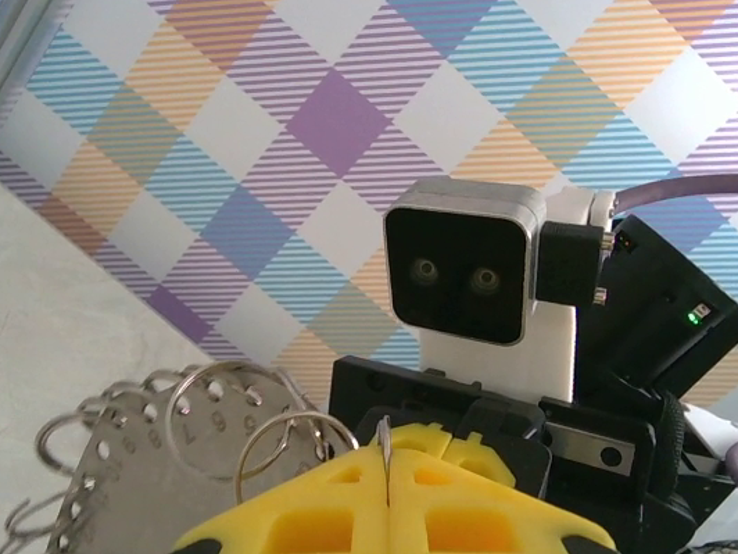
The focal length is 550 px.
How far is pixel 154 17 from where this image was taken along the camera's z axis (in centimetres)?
61.1

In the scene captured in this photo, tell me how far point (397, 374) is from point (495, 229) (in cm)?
6.0

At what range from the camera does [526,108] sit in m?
0.59

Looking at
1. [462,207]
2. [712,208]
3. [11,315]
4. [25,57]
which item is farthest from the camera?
[25,57]

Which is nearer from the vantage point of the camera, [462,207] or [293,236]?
[462,207]

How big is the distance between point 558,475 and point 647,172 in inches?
20.65

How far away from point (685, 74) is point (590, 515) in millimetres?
555

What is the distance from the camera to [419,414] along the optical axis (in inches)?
6.29

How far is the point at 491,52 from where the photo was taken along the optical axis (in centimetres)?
57.4

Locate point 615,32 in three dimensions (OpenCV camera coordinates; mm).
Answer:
(255, -253, 550)

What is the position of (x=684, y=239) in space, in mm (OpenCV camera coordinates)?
(361, -43, 608)

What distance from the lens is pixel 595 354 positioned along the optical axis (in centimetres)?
22.1

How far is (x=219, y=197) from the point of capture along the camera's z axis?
0.67 m

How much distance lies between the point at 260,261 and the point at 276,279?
0.100ft

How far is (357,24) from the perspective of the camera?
584mm

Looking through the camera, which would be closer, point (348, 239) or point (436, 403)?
point (436, 403)

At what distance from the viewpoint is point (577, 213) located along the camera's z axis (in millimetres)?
157

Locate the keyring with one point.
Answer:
(49, 460)
